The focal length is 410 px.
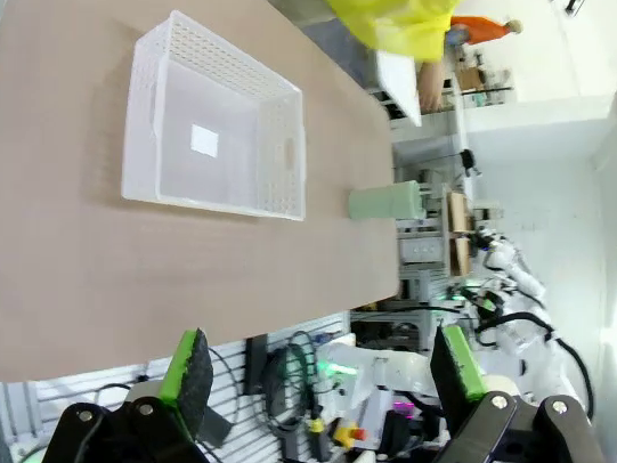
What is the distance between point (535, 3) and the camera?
3371 mm

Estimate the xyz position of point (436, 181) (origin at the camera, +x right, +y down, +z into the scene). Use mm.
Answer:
(1445, -559, 4509)

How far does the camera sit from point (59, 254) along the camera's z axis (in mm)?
351

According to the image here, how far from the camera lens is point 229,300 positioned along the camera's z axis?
572mm

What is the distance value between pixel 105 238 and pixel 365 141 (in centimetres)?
79.3

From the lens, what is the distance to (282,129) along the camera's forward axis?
64.4cm

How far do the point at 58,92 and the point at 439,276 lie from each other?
2.65 meters

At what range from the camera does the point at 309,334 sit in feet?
3.50

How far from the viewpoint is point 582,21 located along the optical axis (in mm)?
3067

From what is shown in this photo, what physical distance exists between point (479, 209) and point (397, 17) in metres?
3.76

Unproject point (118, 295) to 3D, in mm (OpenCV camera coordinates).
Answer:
(-205, 70, 409)

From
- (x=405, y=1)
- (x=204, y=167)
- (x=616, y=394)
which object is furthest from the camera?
(x=616, y=394)

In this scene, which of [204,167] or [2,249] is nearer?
[2,249]

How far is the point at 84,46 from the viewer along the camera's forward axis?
1.210 ft

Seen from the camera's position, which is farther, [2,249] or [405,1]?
[405,1]

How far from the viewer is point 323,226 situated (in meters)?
0.83

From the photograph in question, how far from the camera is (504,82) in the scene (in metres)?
3.74

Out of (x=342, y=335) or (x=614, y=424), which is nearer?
(x=342, y=335)

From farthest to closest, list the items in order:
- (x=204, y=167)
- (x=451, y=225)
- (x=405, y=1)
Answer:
(x=451, y=225)
(x=405, y=1)
(x=204, y=167)

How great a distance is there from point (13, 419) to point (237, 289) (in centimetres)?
37.1

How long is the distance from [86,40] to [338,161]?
62.1 cm

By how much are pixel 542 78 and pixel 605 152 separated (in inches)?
41.12

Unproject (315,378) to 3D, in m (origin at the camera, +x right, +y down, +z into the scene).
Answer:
(0.018, 0.391, 1.056)
